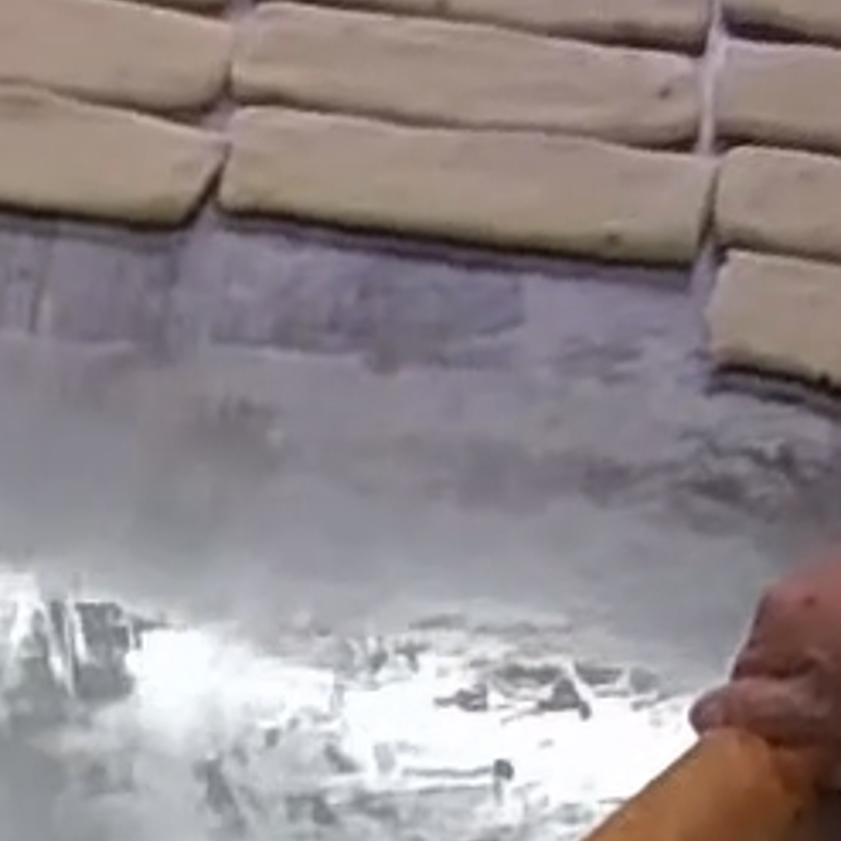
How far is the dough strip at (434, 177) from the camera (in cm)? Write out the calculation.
Edges: (225, 161), (708, 214)
True size ≈ 20.1 cm
Size in pixels = √((708 − 225)² + (214 − 161)²) = 486 px
Focal length ≈ 2070 px
Distance from the camera = focal length × true size ÷ size in pixels = 2070 × 20.1 ÷ 486 = 85.6 cm
